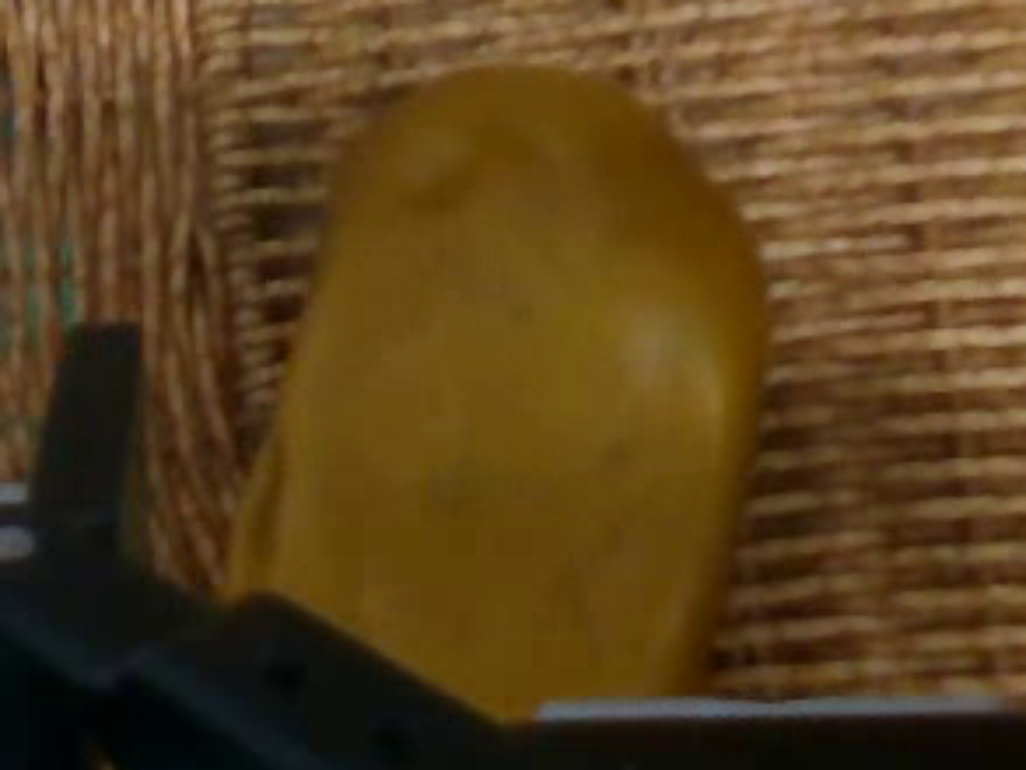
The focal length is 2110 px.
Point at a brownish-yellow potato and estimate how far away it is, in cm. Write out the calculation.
Pixel: (516, 386)
Opposite edges: (298, 327), (753, 454)
Size in the image = sqrt((753 - 298)**2 + (454 - 327)**2) = 472 px
Real size ~ 4.9 cm
Depth = focal length * real size / size in the image = 2110 * 4.9 / 472 = 21.9 cm
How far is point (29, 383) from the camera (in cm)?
25.8
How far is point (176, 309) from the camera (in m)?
0.272
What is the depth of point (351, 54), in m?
0.278
